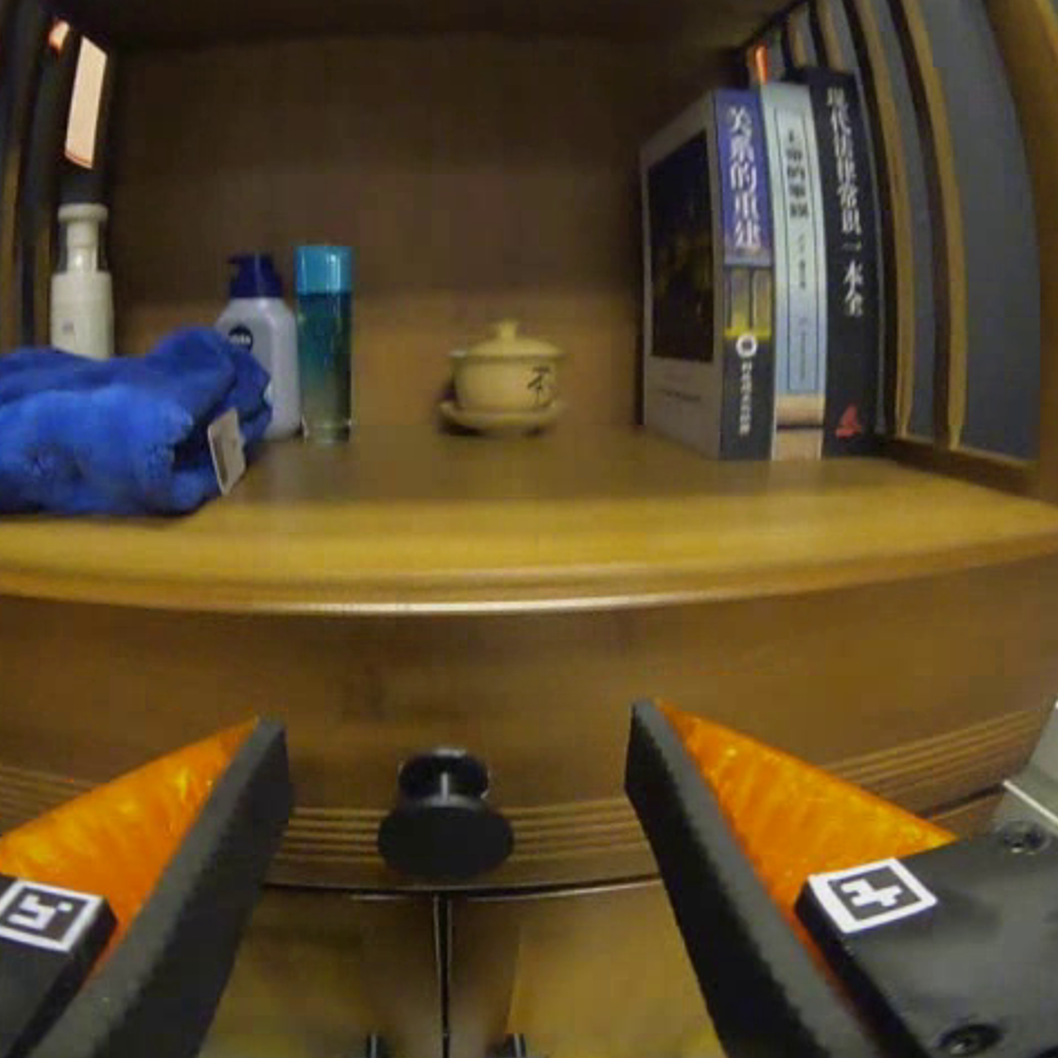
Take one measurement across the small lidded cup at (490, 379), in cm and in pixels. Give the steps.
Actual span ≈ 7.5 cm
Opposite edges: (448, 379), (558, 379)
Span in the image = 558 - 448 = 110 px
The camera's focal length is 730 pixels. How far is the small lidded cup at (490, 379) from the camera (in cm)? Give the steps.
Distance from the camera = focal length * actual span / span in the image = 730 * 7.5 / 110 = 49.8 cm
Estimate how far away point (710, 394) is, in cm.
41.7
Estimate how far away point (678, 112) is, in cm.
55.2
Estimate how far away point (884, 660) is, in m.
0.224
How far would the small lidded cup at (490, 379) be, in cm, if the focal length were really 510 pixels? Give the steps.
Distance from the camera = focal length * actual span / span in the image = 510 * 7.5 / 110 = 34.8 cm
